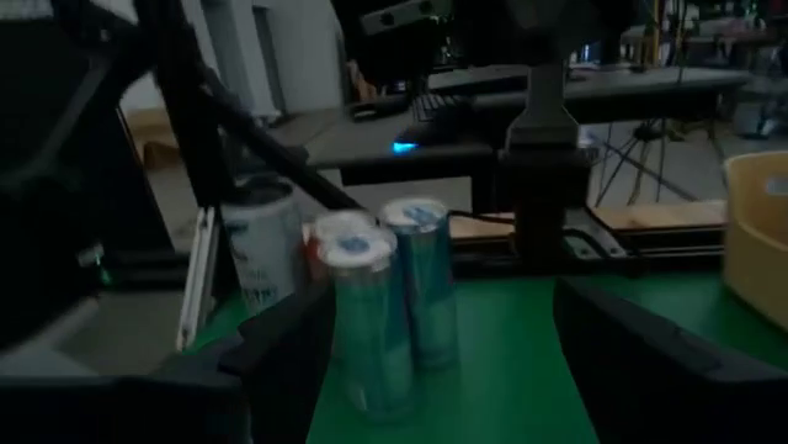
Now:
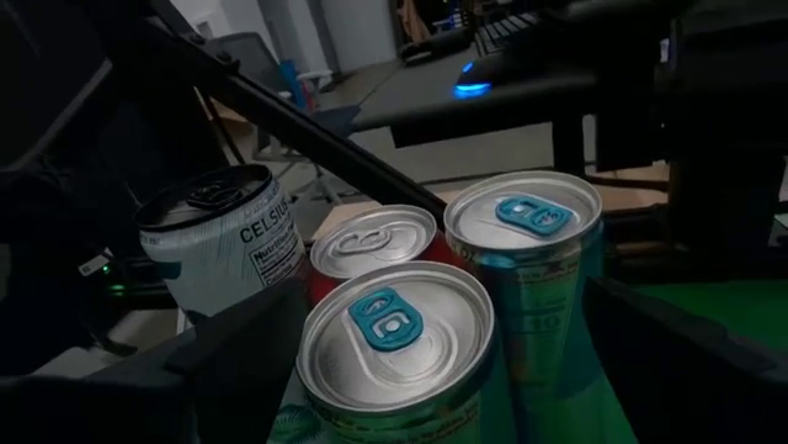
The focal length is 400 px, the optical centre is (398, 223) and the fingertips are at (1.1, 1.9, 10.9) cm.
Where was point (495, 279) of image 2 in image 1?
[401, 239]
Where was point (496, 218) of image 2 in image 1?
[403, 215]
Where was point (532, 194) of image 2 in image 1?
[420, 206]
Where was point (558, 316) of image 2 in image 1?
[427, 258]
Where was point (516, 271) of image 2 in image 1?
[410, 236]
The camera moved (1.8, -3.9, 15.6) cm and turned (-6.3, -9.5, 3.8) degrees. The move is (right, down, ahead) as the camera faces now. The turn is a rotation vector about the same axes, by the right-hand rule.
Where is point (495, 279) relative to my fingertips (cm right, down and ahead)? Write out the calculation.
Same point in image 1: (401, 239)
Lens distortion: small
Corrected for the turn = (401, 239) rotated by (6.3, 9.5, -3.8) degrees = (468, 192)
Parallax in y = 192 - 279 = -87 px
Pixels from centre = 192 - 223 = -31 px
Depth = (focal length * move down - pixels from centre * move ahead) / parallax = (400 * (-3.9) - (-31) * 15.6) / (-87) = (-1560 - (-483.6)) / (-87) = -1076.4 / (-87) = 12.4 cm
Right of the camera = (x - centre x) * depth / focal length = (495 - 398) * 12.4 / 400 = 3.0 cm
Down from the camera = (y - centre y) * depth / focal length = (279 - 223) * 12.4 / 400 = 1.7 cm
Offset = (right, down, depth) - fingertips = (3.0, 1.7, 12.4) - (1.1, 1.9, 10.9) = (1.9, -0.2, 1.5) cm
Would the fingertips close on that exact spot? maybe
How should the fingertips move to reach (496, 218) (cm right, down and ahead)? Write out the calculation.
Same point in image 1: (403, 215)
Lens distortion: small
Corrected for the turn = (403, 215) rotated by (6.3, 9.5, -3.8) degrees = (468, 168)
Parallax in y = 168 - 218 = -50 px
Pixels from centre = 168 - 223 = -55 px
Depth = (focal length * move down - pixels from centre * move ahead) / parallax = (400 * (-3.9) - (-55) * 15.6) / (-50) = (-1560 - (-858)) / (-50) = -702 / (-50) = 14.0 cm
Right of the camera = (x - centre x) * depth / focal length = (496 - 398) * 14.0 / 400 = 3.4 cm
Down from the camera = (y - centre y) * depth / focal length = (218 - 223) * 14.0 / 400 = -0.2 cm
Offset = (right, down, depth) - fingertips = (3.4, -0.2, 14.0) - (1.1, 1.9, 10.9) = (2.3, -2.1, 3.1) cm
Would the fingertips close on that exact spot? no
